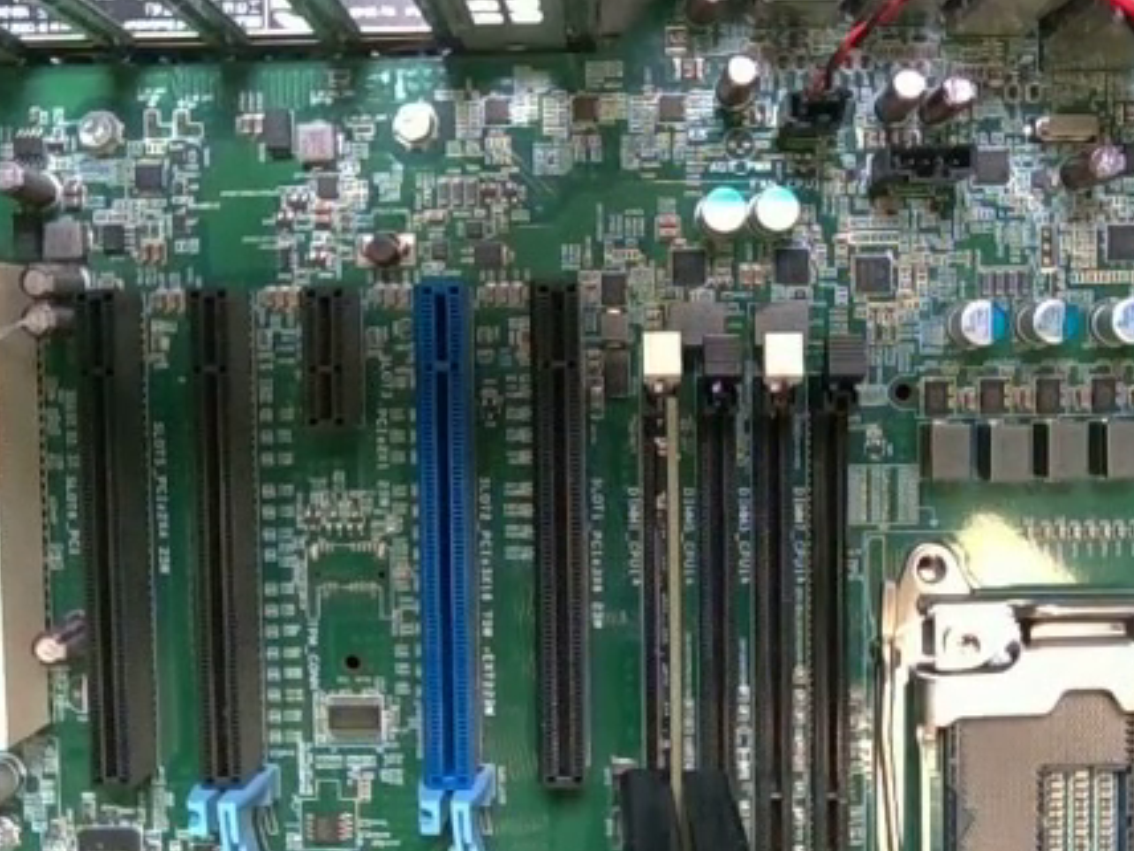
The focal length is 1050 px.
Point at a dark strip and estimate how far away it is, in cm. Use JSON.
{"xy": [109, 316], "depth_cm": 18.9}
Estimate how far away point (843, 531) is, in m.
0.191
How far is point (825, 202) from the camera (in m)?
0.191
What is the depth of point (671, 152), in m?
0.191
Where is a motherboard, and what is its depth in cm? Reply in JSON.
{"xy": [409, 449], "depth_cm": 19.4}
